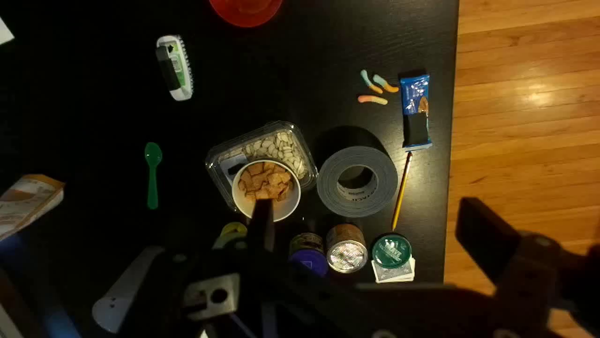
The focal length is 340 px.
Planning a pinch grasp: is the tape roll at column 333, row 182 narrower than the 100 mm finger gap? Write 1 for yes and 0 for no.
0
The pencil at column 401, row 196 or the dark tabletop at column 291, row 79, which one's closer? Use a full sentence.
The dark tabletop at column 291, row 79 and the pencil at column 401, row 196 differ in depth, and the closer of them is the dark tabletop.
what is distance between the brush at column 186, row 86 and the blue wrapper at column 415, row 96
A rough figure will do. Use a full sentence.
distance from the brush at column 186, row 86 to the blue wrapper at column 415, row 96 is roughly 403 mm
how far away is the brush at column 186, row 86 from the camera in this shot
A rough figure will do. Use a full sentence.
Measured from the camera, the brush at column 186, row 86 is 592 mm away.
